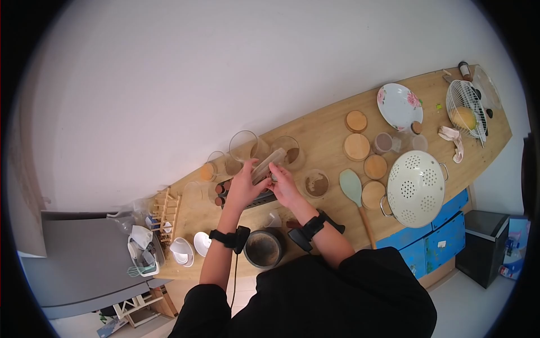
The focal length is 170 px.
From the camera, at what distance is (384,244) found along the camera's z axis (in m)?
0.849

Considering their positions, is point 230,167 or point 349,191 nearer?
point 349,191

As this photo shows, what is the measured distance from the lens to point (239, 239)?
1.281ft

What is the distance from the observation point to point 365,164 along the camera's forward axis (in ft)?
1.718

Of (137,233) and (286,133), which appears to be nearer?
(286,133)

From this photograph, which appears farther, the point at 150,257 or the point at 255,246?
the point at 150,257

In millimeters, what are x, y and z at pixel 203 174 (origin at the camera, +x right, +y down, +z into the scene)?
(-294, -14, 710)

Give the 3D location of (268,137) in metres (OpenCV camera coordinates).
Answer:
(-0.015, -0.151, 0.641)

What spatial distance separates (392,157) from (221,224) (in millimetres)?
577

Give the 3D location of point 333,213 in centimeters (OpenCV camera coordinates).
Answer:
(20.9, 12.3, 55.5)

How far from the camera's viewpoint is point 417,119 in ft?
1.487

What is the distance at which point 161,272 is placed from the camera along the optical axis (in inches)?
32.79

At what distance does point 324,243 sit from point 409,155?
1.236 ft

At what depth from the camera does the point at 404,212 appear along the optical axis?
42.2cm

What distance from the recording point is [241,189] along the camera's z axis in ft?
1.253

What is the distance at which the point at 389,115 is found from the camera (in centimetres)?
50.8

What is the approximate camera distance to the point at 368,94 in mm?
544

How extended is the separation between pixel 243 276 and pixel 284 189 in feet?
1.531

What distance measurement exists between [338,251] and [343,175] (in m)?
0.281

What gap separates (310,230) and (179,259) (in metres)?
0.665

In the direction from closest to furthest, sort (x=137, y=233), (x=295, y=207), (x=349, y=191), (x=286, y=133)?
(x=295, y=207) < (x=349, y=191) < (x=286, y=133) < (x=137, y=233)

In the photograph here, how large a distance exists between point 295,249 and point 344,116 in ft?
1.640

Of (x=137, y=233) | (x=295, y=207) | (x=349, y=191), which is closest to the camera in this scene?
(x=295, y=207)
